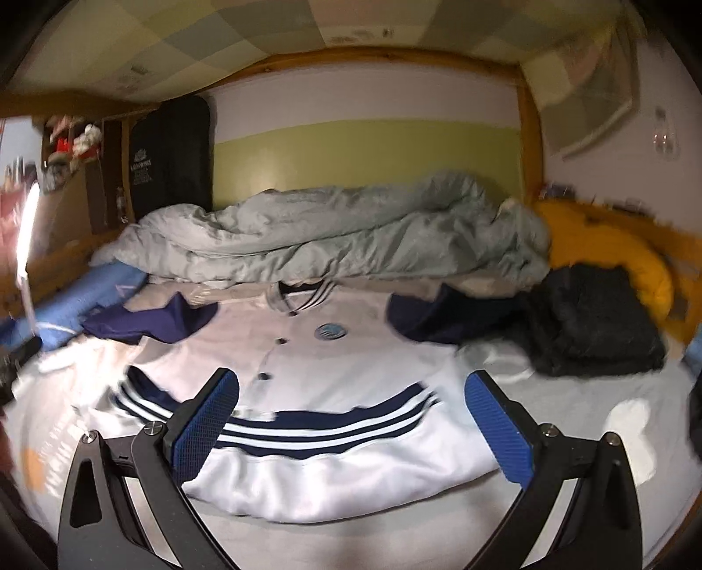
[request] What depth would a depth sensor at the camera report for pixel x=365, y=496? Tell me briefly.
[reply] The distance from the camera to pixel x=365, y=496 is 7.3 in.
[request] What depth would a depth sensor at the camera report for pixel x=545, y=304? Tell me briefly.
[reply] The distance from the camera to pixel x=545, y=304 is 13.5 in.
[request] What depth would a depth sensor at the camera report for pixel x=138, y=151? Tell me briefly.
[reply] The distance from the camera to pixel x=138, y=151 is 35.0 in.
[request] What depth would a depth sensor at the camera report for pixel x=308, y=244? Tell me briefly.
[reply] The distance from the camera to pixel x=308, y=244 is 30.6 in.
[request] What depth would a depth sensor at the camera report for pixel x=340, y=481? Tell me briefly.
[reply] The distance from the camera to pixel x=340, y=481 is 8.4 in.
